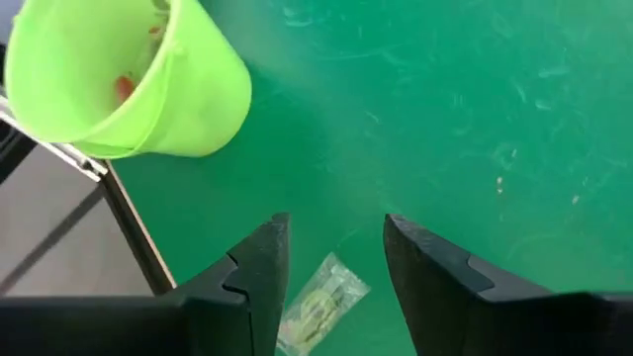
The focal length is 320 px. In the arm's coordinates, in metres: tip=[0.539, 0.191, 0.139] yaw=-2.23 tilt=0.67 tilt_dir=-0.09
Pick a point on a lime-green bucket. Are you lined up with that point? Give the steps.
Lime-green bucket: at (82, 44)
Going straight down, the gripper lands at: (402, 236)
Gap right in the picture ≈ -0.226 m
Gap up in the picture ≈ 0.148 m
Picture right, in the arm's axes = (cos(yaw), sin(yaw)) = (cos(-2.23), sin(-2.23)) = (-0.612, -0.790)
Picture up, in the arm's axes = (-sin(yaw), cos(yaw)) = (0.790, -0.612)
Move = gap right × picture right + gap up × picture up = -0.226 × (-0.612, -0.790) + 0.148 × (0.790, -0.612) = (0.255, 0.088) m
Goal = tip + move = (0.539, 0.191) + (0.255, 0.088) = (0.794, 0.279) m
Distance to move = √(0.255² + 0.088²) = 0.270 m
Lined up (within 0.02 m)? 0.270 ≥ 0.02, so no
